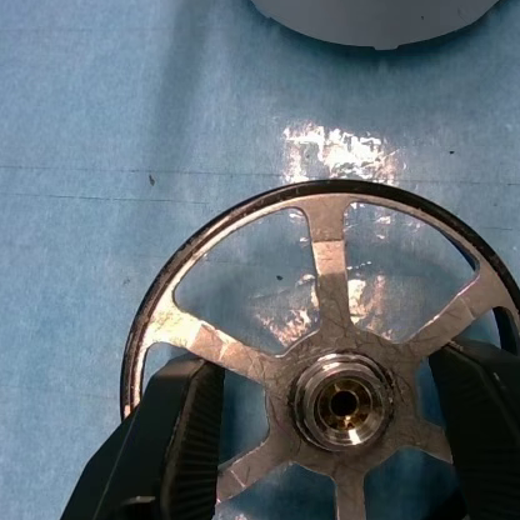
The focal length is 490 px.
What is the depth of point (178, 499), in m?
0.067
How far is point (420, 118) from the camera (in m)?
0.130
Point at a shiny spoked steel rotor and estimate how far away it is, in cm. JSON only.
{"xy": [343, 398], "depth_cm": 9.5}
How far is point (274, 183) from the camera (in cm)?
13.2
